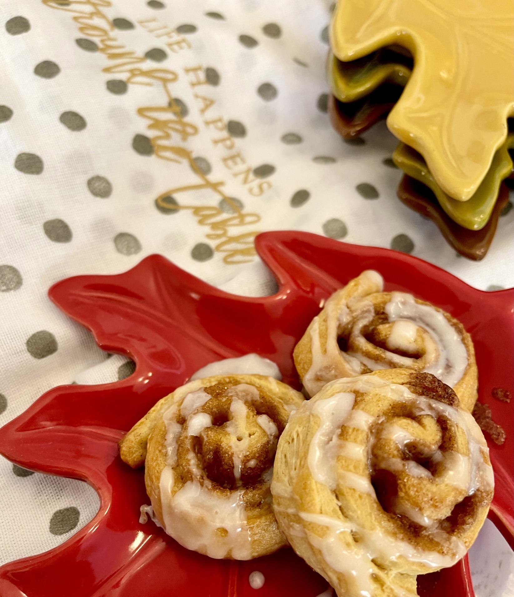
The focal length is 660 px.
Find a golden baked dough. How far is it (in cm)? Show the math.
Pixel: (214, 462)
Endpoints: (209, 554), (220, 377)
Apparent span = √((220 - 209)² + (554 - 377)²) = 177 px
Actual span ≈ 5.5 cm
Distance = focal length × actual span / apparent span = 660 × 5.5 / 177 = 20.5 cm
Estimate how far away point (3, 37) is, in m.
0.28
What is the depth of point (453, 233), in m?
0.28
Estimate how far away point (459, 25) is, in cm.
27.3
